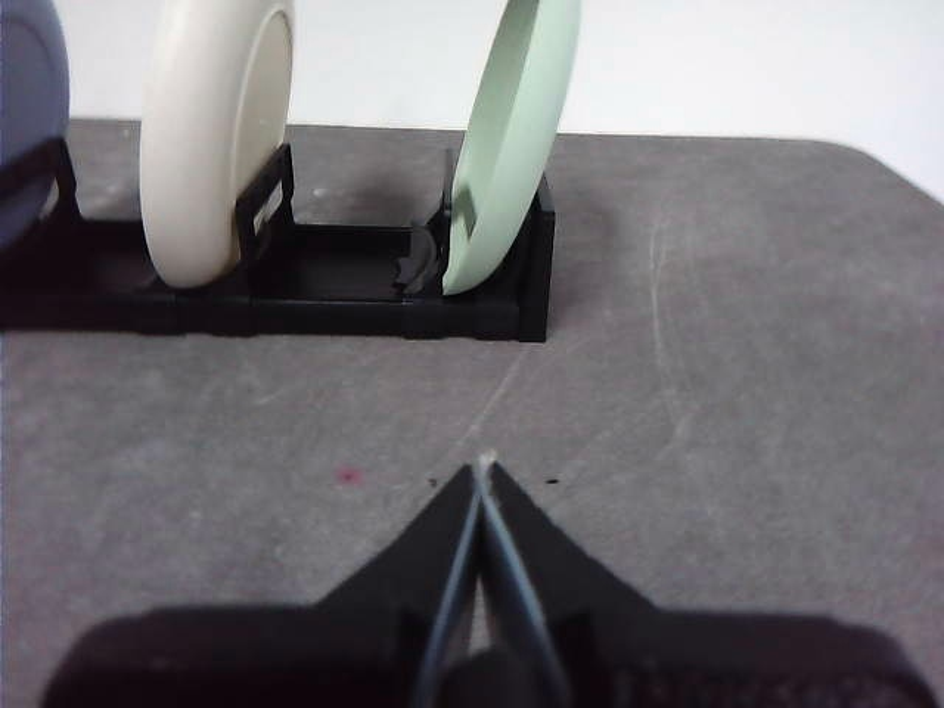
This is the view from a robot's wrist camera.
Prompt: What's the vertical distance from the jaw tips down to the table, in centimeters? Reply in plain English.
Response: The tips are 11.9 cm up.

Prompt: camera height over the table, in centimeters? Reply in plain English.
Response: The camera is at 21.6 cm.

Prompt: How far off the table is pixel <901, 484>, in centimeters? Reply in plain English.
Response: It's 0.0 cm up.

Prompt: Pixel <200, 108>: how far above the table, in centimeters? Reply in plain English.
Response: It's 13.3 cm up.

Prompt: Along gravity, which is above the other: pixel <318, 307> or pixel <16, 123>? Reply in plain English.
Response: Pixel <16, 123> is higher.

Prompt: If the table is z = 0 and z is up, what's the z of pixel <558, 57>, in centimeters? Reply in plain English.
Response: Its height is 15.8 cm.

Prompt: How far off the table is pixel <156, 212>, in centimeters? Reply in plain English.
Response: Its height is 8.9 cm.

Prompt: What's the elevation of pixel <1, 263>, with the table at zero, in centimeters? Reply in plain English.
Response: Its height is 2.6 cm.

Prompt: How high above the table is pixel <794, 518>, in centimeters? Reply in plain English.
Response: It's 0.0 cm up.

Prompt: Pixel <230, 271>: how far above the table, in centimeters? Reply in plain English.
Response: Its height is 3.5 cm.

